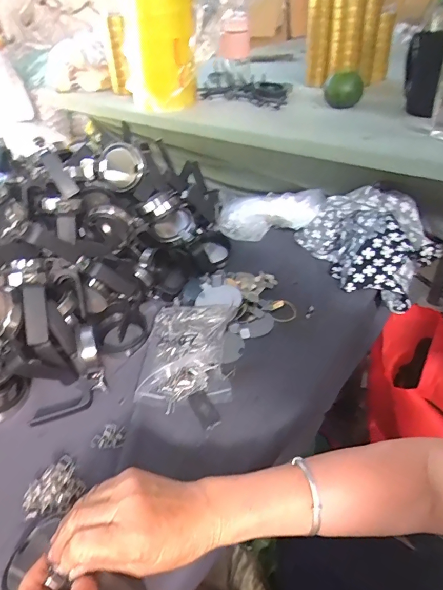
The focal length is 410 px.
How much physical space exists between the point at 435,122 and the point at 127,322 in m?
0.596

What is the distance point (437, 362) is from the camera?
798mm

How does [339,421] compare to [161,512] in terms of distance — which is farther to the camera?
[339,421]

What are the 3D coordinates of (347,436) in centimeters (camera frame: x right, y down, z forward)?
(31.2, 34.8, 99.9)

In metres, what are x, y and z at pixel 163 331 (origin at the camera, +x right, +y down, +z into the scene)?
(-0.079, 0.049, 0.550)

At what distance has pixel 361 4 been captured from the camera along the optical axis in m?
0.809

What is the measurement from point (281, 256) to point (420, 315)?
446 millimetres

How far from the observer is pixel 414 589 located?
48.7cm

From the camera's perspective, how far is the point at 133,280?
59.6cm

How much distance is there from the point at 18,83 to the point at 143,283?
241.0 cm

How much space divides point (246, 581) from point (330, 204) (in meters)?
0.609

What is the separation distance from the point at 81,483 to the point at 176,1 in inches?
31.95

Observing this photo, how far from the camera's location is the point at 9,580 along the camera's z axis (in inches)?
12.84

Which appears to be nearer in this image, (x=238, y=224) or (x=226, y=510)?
(x=226, y=510)

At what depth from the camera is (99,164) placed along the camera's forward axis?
62.3 cm

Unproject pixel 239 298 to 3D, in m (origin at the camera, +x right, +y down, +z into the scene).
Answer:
(0.027, 0.005, 0.593)

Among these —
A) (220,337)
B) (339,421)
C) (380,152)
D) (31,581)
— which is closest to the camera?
(31,581)

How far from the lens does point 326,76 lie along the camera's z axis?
894mm

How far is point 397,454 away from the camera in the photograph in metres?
0.366

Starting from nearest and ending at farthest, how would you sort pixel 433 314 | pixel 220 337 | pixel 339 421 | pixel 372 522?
1. pixel 372 522
2. pixel 220 337
3. pixel 433 314
4. pixel 339 421

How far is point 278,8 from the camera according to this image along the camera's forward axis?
175.3cm

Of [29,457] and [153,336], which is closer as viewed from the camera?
[29,457]

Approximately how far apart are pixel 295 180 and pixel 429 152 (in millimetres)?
290
